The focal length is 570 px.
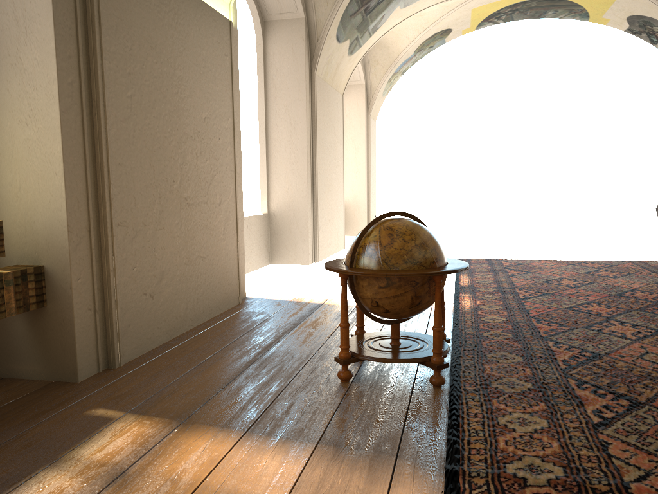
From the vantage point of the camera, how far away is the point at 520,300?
8.21 meters

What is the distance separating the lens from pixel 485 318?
23.2ft

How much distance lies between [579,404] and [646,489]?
1216 mm

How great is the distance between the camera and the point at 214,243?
750 centimetres

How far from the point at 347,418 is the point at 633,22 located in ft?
63.3

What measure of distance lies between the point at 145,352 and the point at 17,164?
2.17 metres

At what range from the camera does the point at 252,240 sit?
38.3 ft

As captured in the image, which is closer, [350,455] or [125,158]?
[350,455]

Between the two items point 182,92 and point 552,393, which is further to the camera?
point 182,92

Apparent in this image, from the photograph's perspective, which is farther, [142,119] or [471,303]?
[471,303]

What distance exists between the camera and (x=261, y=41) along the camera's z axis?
1214 centimetres

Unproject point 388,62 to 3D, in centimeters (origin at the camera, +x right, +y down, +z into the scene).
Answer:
(199, -656, 1912)

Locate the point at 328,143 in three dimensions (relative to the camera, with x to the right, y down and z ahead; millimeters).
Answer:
(-8, -2793, 13894)

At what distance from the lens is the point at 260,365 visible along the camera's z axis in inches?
213

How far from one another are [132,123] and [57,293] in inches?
71.2

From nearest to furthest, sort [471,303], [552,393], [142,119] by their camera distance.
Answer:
[552,393], [142,119], [471,303]

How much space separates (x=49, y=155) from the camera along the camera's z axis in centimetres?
477

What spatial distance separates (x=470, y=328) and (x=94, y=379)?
4036 mm

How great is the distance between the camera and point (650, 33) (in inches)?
730

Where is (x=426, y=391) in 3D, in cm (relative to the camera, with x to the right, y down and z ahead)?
(80, 108, 464)

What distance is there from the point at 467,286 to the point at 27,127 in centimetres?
685

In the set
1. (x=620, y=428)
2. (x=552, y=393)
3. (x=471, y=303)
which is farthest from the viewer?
(x=471, y=303)

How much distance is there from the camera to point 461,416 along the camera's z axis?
4.05 metres
